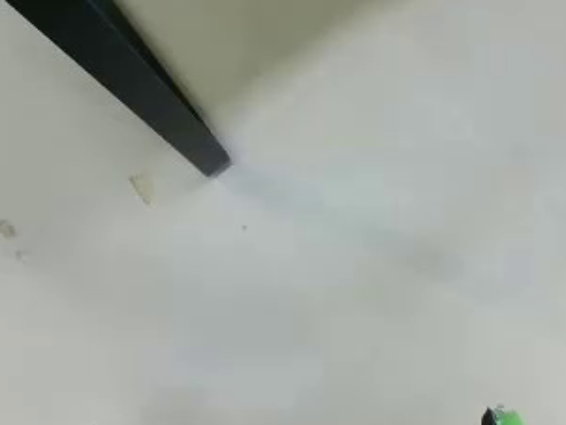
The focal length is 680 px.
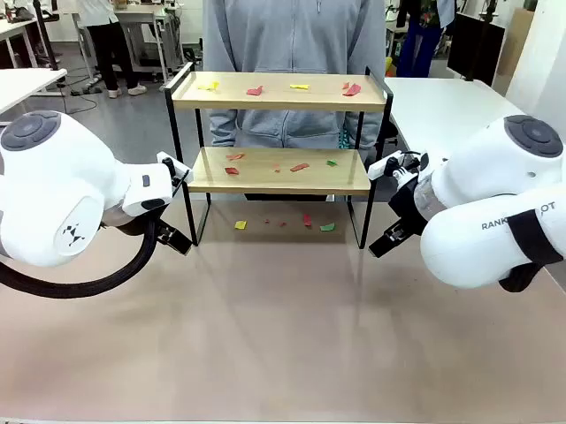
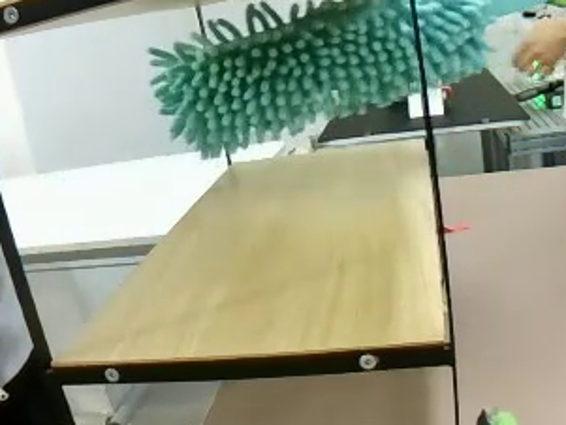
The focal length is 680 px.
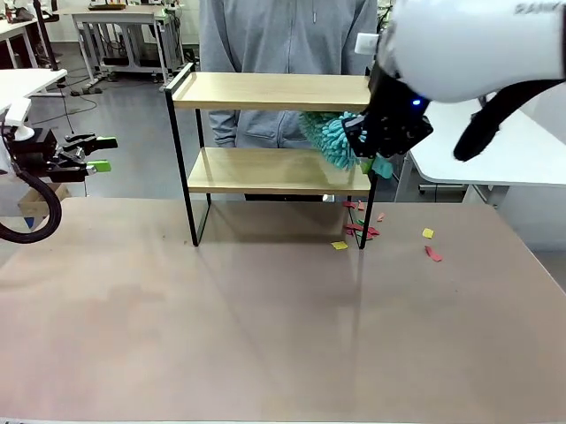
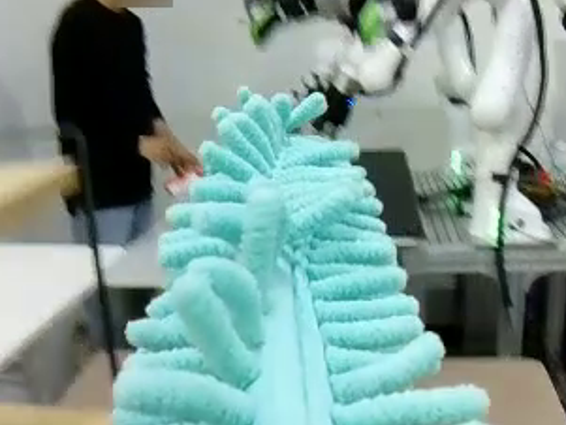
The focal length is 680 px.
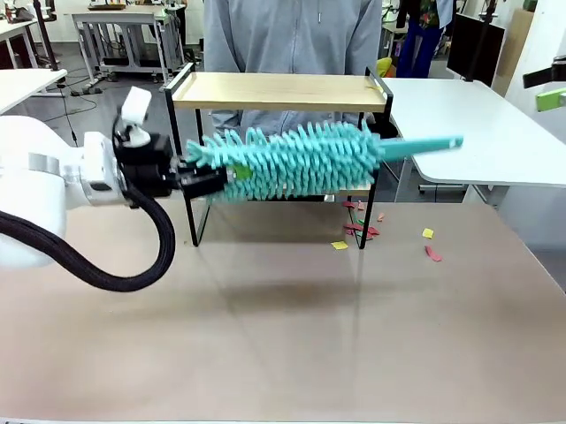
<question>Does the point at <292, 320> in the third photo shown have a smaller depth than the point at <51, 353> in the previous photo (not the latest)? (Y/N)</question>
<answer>Y</answer>
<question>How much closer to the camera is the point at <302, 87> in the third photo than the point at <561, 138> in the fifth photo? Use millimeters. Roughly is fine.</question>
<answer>2084 millimetres</answer>
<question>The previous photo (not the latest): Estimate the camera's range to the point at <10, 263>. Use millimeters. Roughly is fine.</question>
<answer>~1275 millimetres</answer>
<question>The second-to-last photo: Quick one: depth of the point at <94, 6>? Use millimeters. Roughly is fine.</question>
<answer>~1838 millimetres</answer>
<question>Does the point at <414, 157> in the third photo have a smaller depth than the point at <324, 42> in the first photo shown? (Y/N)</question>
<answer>N</answer>
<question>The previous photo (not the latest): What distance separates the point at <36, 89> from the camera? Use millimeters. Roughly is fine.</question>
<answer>~2544 millimetres</answer>
